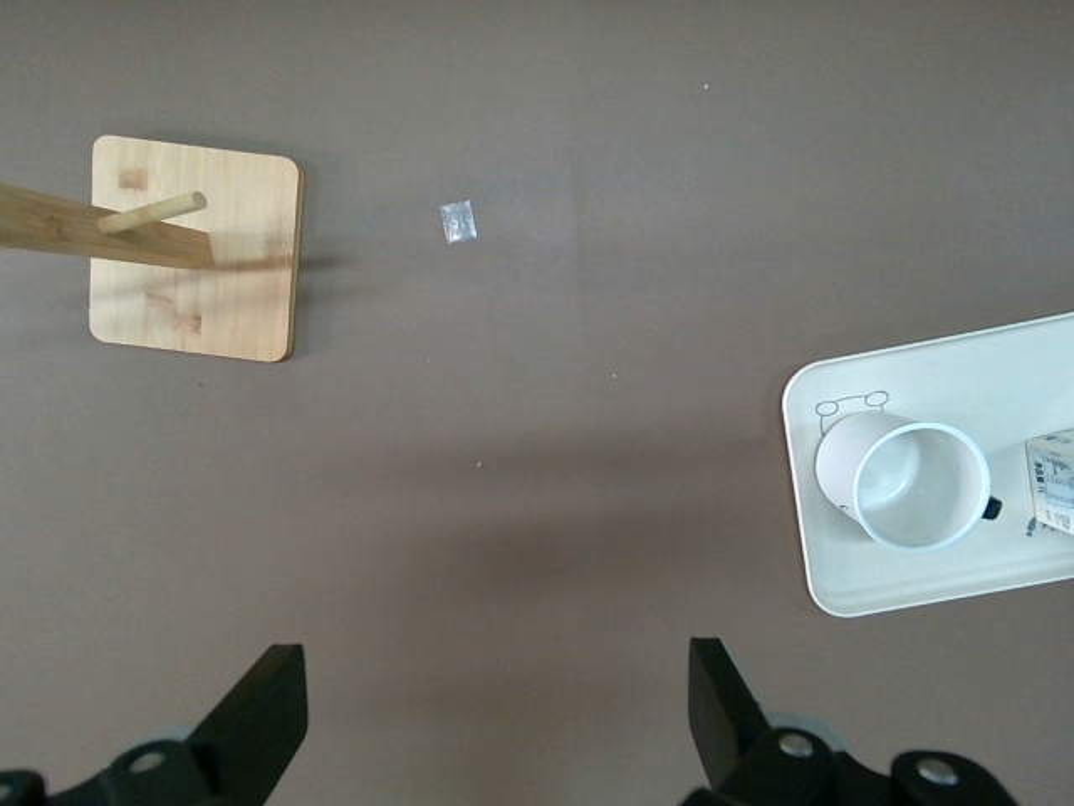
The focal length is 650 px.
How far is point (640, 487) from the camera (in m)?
0.542
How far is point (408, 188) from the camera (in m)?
0.511
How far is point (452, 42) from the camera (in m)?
0.495
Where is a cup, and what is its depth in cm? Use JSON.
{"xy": [912, 479], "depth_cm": 53.7}
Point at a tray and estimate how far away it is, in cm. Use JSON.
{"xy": [997, 385], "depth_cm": 52.4}
